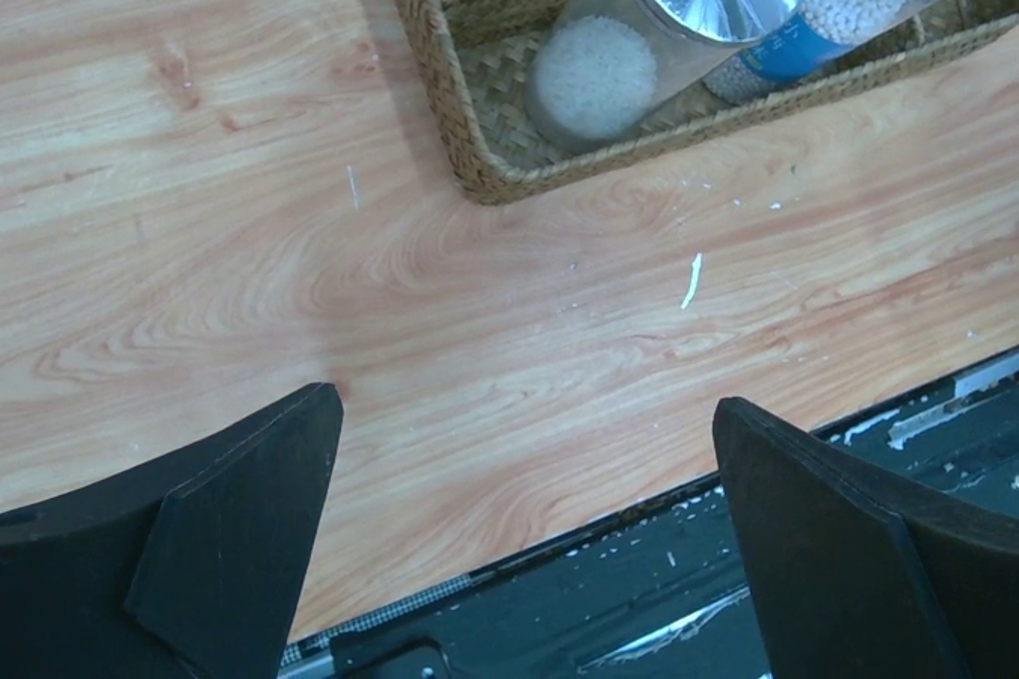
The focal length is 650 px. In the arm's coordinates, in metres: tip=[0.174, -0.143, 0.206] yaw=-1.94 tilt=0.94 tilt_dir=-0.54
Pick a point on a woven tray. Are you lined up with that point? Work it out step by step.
Woven tray: pixel (476, 23)
Spot straight below the gripper: (440, 372)
Offset right in the picture ≈ 0.010 m
Offset up in the picture ≈ 0.171 m
Picture right, in the arm's axes = (cos(yaw), sin(yaw)) = (cos(-1.94), sin(-1.94)) = (-0.361, -0.933)
Picture up, in the arm's axes = (-sin(yaw), cos(yaw)) = (0.933, -0.361)
Move = offset right × picture right + offset up × picture up = 0.010 × (-0.361, -0.933) + 0.171 × (0.933, -0.361) = (0.156, -0.071) m
Target = tip + move = (0.174, -0.143) + (0.156, -0.071) = (0.330, -0.214) m
Distance to move = √(0.156² + (-0.071)²) = 0.171 m
Lined up (within 0.02 m)? 0.171 ≥ 0.02, so no
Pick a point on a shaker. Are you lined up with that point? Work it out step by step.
Shaker: pixel (663, 14)
Spot straight below the gripper: (440, 372)
Offset right in the picture ≈ 0.053 m
Offset up in the picture ≈ 0.120 m
Picture right, in the arm's axes = (cos(yaw), sin(yaw)) = (cos(-1.94), sin(-1.94)) = (-0.361, -0.933)
Picture up, in the arm's axes = (-sin(yaw), cos(yaw)) = (0.933, -0.361)
Move = offset right × picture right + offset up × picture up = 0.053 × (-0.361, -0.933) + 0.120 × (0.933, -0.361) = (0.093, -0.093) m
Target = tip + move = (0.174, -0.143) + (0.093, -0.093) = (0.267, -0.236) m
Distance to move = √(0.093² + (-0.093)²) = 0.132 m
Lined up (within 0.02 m)? 0.132 ≥ 0.02, so no
